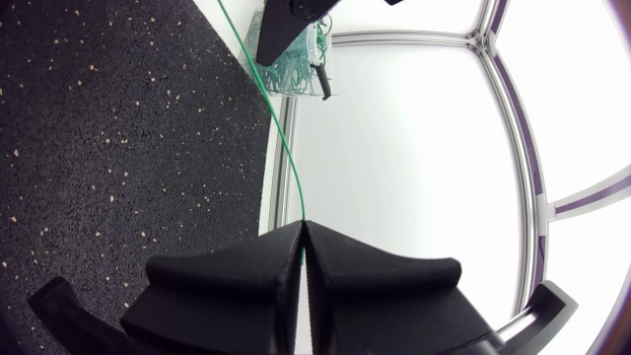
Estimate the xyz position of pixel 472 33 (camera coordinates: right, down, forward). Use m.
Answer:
(0.649, -0.520, 0.573)

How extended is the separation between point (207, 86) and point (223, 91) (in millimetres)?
45

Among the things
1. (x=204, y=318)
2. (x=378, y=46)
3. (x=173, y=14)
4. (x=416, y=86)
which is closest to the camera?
(x=204, y=318)

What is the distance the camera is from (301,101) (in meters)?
0.730

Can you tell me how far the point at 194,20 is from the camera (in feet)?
0.881

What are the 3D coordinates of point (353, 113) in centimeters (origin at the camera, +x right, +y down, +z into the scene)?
(14.5, -16.1, 66.5)

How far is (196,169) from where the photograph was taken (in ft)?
0.997

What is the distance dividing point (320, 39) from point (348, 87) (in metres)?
0.224

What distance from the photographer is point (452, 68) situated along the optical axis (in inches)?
24.59

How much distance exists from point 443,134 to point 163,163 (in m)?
0.675

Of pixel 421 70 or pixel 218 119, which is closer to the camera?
pixel 218 119

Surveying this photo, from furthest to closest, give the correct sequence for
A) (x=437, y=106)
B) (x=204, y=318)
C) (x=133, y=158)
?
(x=437, y=106) → (x=133, y=158) → (x=204, y=318)

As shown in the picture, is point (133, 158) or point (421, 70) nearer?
point (133, 158)

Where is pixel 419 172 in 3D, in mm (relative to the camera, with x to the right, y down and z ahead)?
(309, 15, 558)

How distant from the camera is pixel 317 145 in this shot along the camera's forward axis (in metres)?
0.663

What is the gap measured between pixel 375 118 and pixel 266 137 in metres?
0.327

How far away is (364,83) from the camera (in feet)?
2.266

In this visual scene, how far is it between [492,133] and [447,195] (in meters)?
0.276

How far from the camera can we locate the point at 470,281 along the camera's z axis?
42.0 centimetres

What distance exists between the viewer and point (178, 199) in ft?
0.874

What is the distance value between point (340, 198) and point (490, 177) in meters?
0.459

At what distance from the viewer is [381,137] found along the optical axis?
0.619m

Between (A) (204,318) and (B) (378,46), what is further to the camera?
(B) (378,46)
